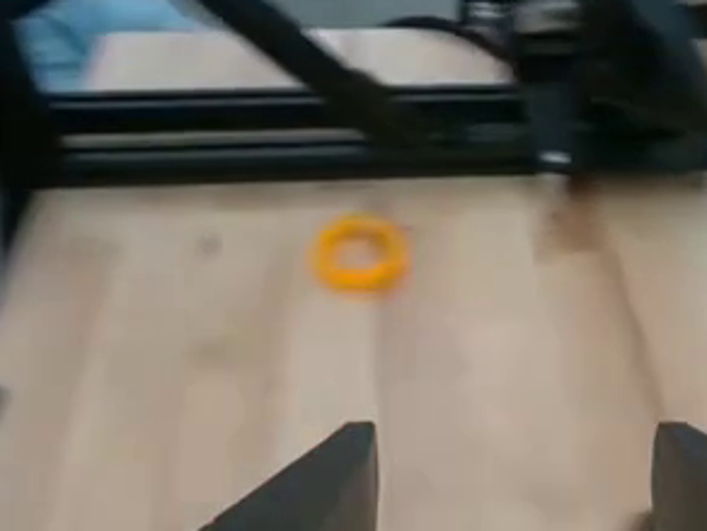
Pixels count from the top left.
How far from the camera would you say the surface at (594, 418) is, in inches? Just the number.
14.0
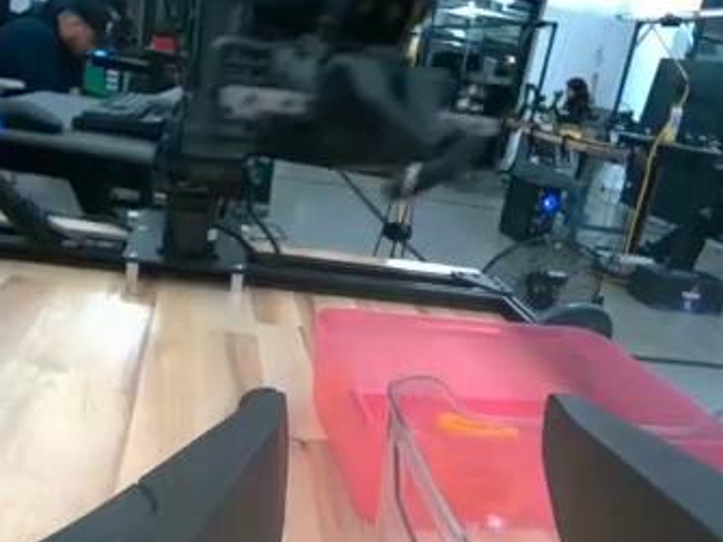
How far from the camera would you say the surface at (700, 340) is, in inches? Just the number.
148.8
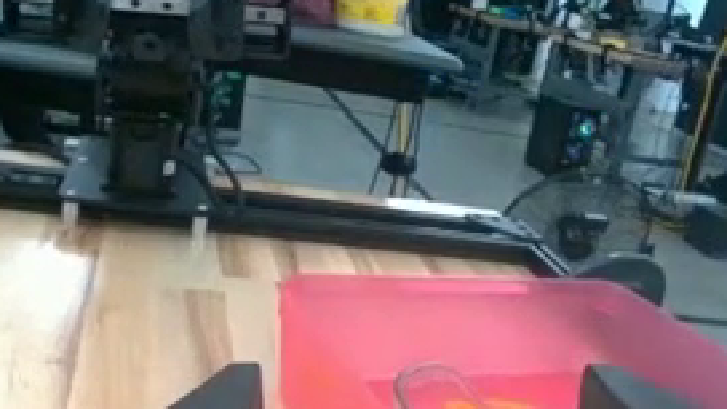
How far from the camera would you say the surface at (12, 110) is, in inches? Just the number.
41.5
